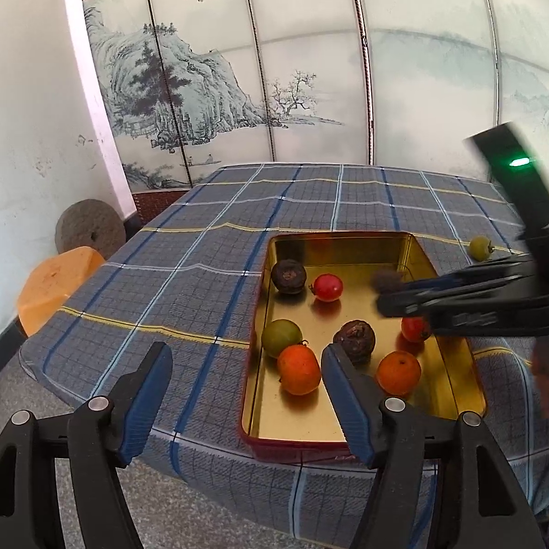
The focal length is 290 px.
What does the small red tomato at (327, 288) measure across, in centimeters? 3.1 cm
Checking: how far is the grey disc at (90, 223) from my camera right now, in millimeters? 1467 mm
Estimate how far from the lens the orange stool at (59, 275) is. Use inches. 30.0 in
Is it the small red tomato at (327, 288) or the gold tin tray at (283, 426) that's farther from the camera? The small red tomato
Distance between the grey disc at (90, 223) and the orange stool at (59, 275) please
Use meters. 0.824 m
